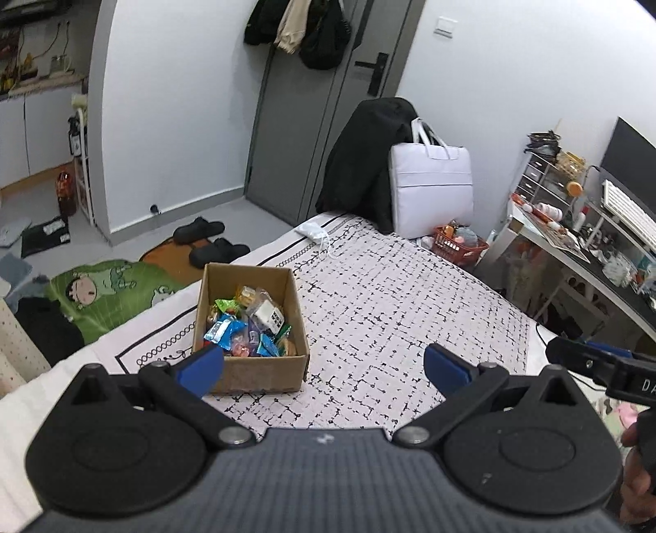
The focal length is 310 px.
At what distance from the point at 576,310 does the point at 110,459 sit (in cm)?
151.5

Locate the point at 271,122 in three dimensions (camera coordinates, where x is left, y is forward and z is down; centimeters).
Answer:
(29.9, 155.1, -84.9)

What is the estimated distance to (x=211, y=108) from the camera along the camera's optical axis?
129.8 cm

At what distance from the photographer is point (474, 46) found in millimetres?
838

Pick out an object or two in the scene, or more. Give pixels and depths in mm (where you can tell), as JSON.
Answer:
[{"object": "open cardboard box", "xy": [263, 375], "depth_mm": 390}, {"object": "patterned sheet", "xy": [390, 295], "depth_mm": 674}, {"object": "red basket", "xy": [458, 248], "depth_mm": 829}, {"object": "white bag", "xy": [431, 185], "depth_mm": 869}, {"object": "desk", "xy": [593, 270]}, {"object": "white face mask", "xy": [316, 232], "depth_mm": 760}]

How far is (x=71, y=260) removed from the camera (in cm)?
104.6

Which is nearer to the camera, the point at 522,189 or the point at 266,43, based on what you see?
the point at 522,189

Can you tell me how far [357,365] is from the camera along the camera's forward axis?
50.8cm

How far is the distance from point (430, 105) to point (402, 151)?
478 millimetres

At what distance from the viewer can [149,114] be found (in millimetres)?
1045

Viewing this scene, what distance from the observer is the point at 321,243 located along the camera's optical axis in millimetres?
761

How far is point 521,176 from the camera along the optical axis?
0.865 metres

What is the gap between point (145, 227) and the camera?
1331 millimetres

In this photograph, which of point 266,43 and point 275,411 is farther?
point 266,43

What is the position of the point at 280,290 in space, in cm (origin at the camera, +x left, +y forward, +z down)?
(8.1, 55.4, 3.1)

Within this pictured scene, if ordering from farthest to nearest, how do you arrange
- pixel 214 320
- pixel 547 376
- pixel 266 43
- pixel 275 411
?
pixel 266 43 > pixel 214 320 > pixel 275 411 > pixel 547 376

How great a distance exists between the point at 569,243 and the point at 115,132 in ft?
5.501

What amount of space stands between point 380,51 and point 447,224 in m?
0.838
